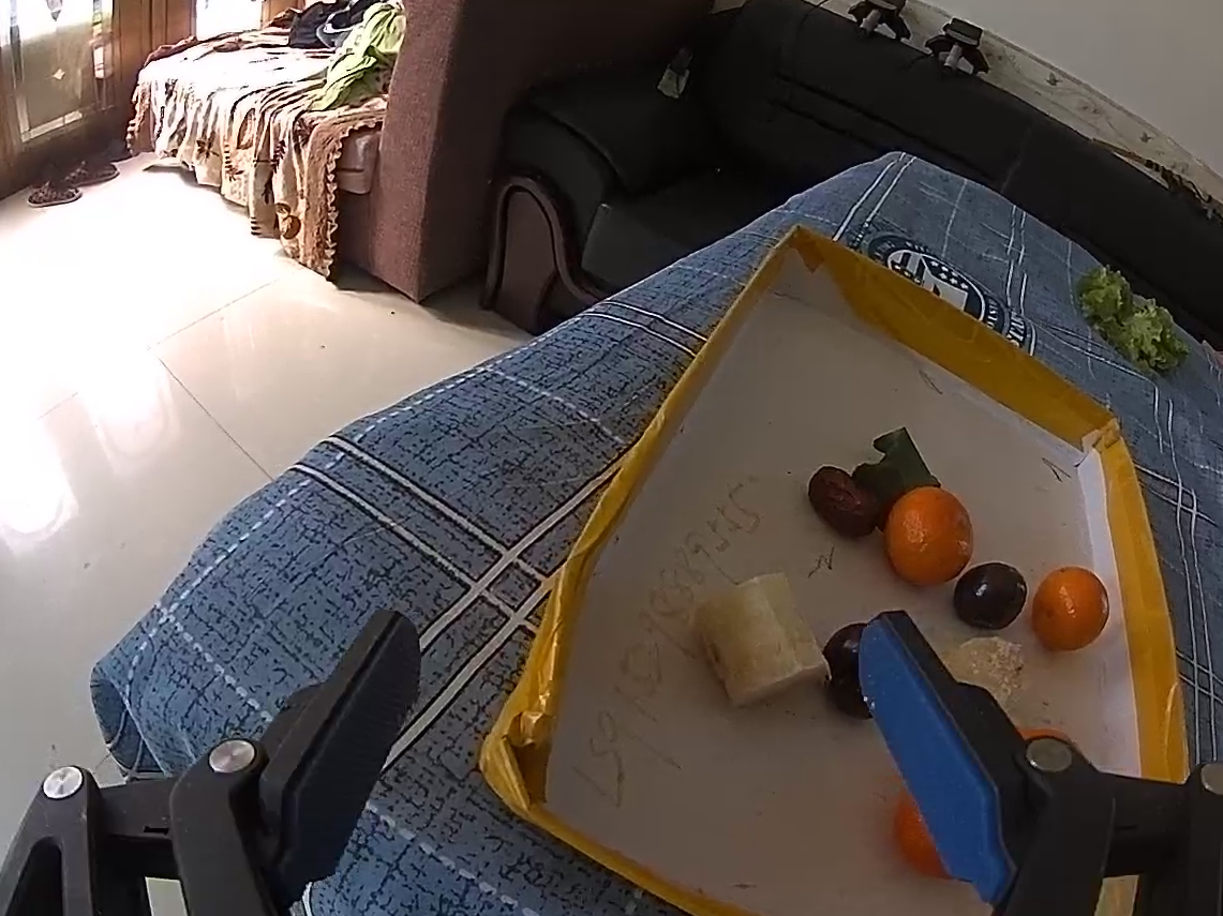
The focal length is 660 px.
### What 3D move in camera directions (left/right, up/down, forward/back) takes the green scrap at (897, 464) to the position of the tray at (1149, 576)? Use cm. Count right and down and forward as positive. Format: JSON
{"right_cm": 12.5, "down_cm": 5.2, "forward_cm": -3.3}

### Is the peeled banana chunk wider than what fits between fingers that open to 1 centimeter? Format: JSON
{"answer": true}

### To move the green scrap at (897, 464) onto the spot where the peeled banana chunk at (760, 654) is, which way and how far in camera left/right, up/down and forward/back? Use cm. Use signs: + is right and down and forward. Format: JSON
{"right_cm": -7.6, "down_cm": 4.7, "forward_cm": -9.6}

